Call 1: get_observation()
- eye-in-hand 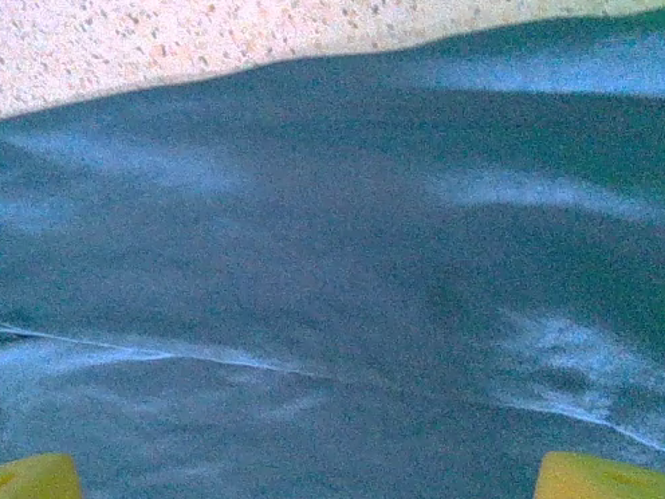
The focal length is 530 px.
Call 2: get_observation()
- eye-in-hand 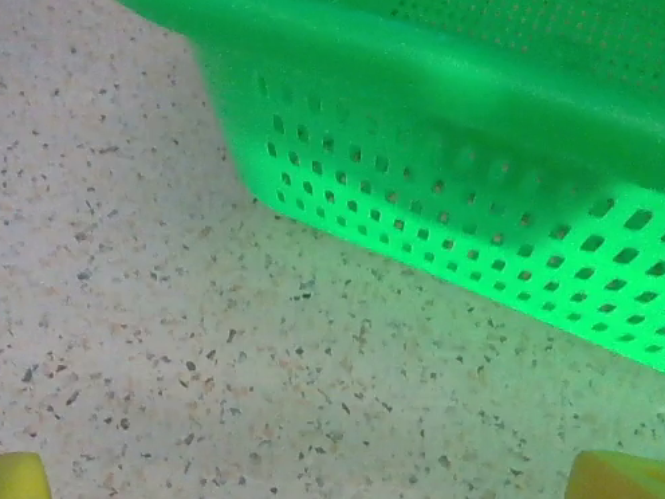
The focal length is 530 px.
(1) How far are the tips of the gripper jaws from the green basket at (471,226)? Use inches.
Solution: 3.3
